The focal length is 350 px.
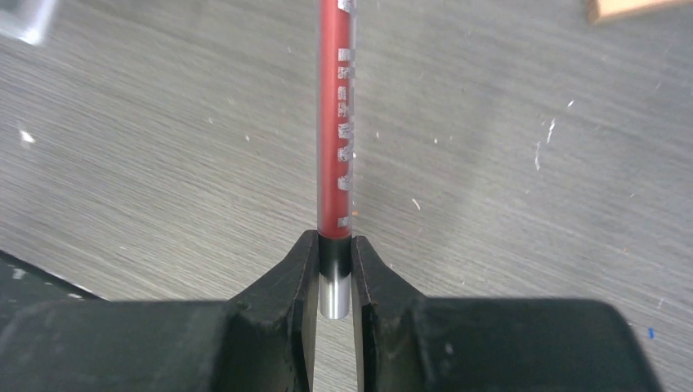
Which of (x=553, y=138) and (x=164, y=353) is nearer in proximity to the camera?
(x=164, y=353)

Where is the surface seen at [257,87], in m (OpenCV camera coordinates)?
(-0.069, -0.091, 0.286)

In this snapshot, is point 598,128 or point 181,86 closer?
point 598,128

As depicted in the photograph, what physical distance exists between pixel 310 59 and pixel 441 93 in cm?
10.7

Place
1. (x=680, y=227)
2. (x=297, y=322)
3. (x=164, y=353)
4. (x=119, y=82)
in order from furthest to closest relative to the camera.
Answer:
(x=119, y=82) → (x=680, y=227) → (x=297, y=322) → (x=164, y=353)

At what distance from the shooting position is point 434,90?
0.273 m

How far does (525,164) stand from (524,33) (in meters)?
0.100

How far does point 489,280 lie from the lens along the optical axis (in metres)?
0.269

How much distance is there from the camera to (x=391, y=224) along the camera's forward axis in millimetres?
276

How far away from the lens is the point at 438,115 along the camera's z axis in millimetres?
273

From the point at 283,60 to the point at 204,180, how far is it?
0.116 m

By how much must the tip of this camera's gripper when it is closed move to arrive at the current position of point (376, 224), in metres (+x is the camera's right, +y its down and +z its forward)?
(0.030, 0.001, 0.128)

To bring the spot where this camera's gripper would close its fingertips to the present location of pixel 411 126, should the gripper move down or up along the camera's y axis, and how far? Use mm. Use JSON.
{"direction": "up", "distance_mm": 76}

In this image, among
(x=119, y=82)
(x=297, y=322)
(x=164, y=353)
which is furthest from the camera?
(x=119, y=82)

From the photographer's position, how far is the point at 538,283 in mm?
266

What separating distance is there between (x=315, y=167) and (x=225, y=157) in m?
0.074

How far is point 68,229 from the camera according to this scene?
0.986 feet

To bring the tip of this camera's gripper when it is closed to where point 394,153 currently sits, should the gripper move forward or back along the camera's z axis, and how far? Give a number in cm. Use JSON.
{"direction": "forward", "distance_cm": 12.6}

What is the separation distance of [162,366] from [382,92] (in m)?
0.269

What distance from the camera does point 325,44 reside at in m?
0.114

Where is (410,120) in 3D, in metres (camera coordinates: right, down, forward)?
(0.053, -0.062, 0.275)

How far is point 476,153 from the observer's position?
10.62 inches

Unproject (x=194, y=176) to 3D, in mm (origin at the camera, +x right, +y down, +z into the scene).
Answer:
(-121, -19, 290)

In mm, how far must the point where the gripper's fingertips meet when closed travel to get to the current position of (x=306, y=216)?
135

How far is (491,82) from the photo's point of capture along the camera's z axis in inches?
10.59

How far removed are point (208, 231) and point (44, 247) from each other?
15.0 centimetres

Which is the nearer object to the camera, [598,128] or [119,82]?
[598,128]
